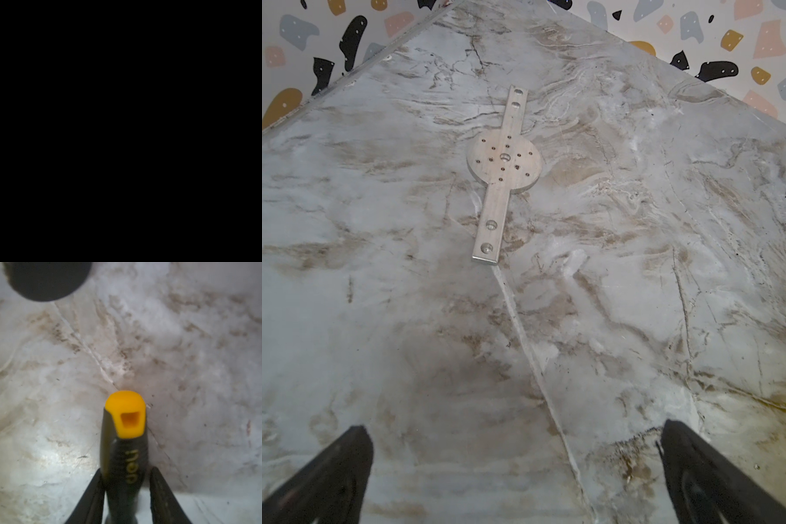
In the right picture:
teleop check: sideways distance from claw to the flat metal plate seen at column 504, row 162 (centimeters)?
About 0.9 centimeters left, I think.
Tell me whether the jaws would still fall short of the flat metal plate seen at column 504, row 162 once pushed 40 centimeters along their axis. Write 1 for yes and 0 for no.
0
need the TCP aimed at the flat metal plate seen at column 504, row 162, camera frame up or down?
Needs to go up.
